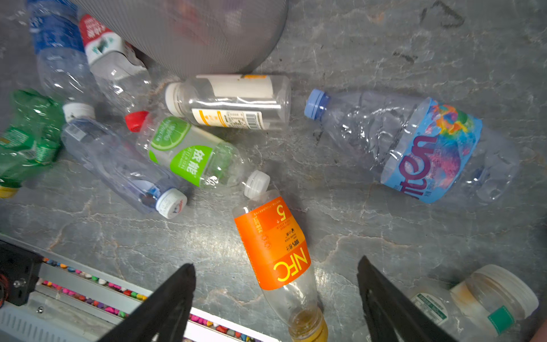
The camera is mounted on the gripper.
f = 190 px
If one person said the white-lidded jar located at 497,293 is left of the orange-labelled bottle located at 272,242 and another said the orange-labelled bottle located at 272,242 is left of the white-lidded jar located at 497,293, which claim would be right, the first claim or the second claim? Answer in JSON.
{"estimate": "the second claim"}

Going by the picture, should the white-lidded jar located at 497,293 be shifted left or right to make it less off-centre? Answer in JSON.
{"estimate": "left"}

